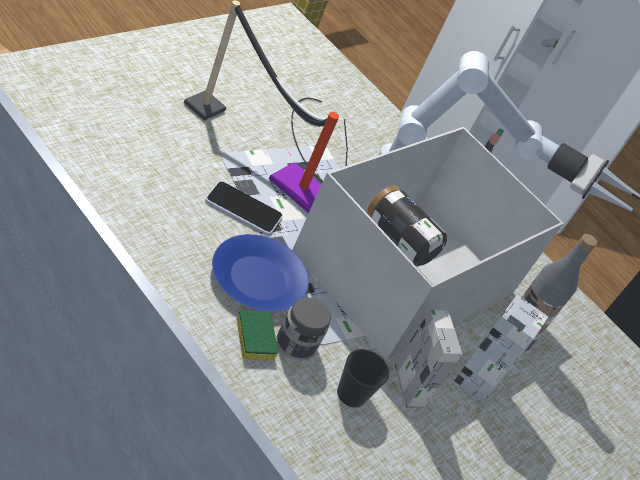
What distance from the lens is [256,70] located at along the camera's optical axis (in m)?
2.29

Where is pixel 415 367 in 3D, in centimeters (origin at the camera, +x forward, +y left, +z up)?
(170.6, -17.2, -23.0)

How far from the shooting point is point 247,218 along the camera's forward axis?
1.92m

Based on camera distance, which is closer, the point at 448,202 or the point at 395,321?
the point at 395,321

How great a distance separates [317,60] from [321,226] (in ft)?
2.38

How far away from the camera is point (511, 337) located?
5.517ft

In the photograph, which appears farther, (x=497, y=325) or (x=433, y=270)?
(x=433, y=270)

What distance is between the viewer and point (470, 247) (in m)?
2.08

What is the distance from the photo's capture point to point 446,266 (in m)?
2.02

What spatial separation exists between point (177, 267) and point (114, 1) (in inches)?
85.62

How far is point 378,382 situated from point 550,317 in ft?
1.30

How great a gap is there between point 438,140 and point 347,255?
1.162 feet

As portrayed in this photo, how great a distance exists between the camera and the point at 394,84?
12.748ft

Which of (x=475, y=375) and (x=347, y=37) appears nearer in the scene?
(x=475, y=375)

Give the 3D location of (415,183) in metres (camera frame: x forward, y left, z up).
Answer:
(2.049, -0.207, 0.123)

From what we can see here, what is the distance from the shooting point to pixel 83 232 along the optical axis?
1.50 m

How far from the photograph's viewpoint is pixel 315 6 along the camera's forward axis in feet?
11.83
